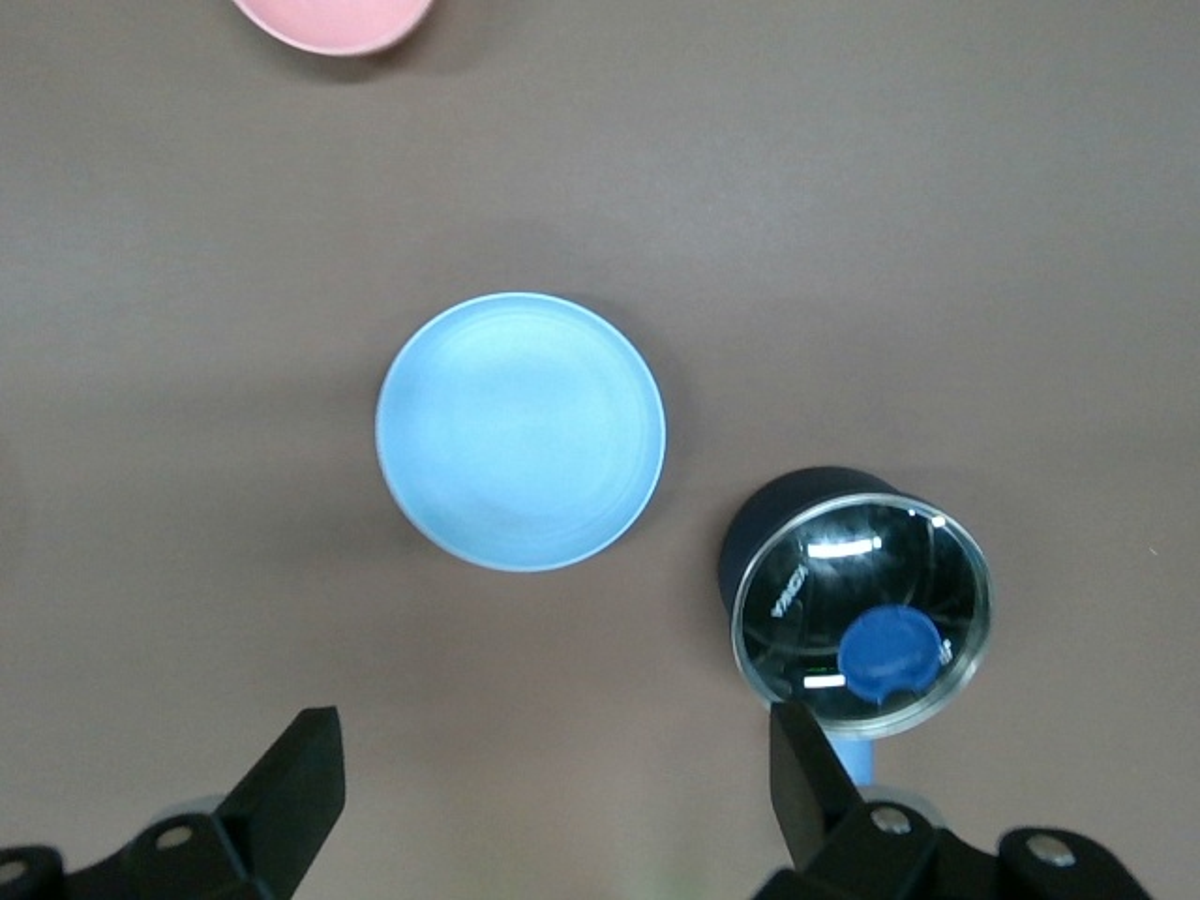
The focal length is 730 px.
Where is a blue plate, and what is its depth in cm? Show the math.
Position in the image: (522, 422)
Edges: (377, 432), (664, 432)
Apparent size = 664 - 377 = 287 px
True size ≈ 19.9 cm
Distance from the camera = focal length × true size / apparent size = 730 × 19.9 / 287 = 50.6 cm
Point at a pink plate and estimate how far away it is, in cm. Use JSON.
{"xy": [381, 29], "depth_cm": 44.4}
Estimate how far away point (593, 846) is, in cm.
59.7
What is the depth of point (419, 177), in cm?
47.9
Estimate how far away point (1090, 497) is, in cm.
53.4
